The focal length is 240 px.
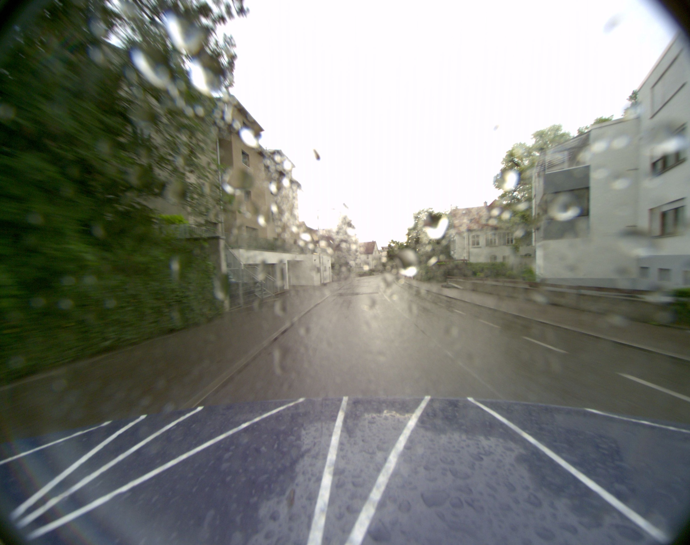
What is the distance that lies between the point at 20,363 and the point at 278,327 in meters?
4.67

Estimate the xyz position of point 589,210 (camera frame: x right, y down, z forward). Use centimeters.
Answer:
(1352, -358, 1347)

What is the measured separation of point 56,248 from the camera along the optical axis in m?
3.76

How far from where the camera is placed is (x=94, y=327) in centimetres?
430

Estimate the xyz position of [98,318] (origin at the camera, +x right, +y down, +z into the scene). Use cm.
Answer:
(-453, 79, 443)

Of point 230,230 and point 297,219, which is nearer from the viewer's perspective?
point 230,230

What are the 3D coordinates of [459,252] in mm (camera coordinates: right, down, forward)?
(20394, -4031, 43769)

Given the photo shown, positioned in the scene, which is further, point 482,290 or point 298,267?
point 298,267

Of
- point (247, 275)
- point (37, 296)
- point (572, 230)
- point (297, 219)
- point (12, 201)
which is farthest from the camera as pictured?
point (297, 219)

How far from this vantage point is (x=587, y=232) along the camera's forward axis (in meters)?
13.5

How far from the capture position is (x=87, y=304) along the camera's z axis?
13.9 feet

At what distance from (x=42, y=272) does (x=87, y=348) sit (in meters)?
1.44

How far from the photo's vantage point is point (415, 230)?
5463 cm

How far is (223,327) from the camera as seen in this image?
8.45m

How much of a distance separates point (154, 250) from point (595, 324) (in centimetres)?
1325

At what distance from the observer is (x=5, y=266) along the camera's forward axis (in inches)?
135

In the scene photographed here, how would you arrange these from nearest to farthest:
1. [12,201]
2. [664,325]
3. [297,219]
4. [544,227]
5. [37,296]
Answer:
[12,201] → [37,296] → [664,325] → [544,227] → [297,219]

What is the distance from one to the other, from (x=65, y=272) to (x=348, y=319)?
682cm

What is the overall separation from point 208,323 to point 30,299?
4222 millimetres

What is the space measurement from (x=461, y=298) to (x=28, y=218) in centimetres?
1453

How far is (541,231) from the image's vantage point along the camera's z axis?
54.2 ft

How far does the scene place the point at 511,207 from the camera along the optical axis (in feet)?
107

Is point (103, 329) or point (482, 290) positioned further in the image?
point (482, 290)
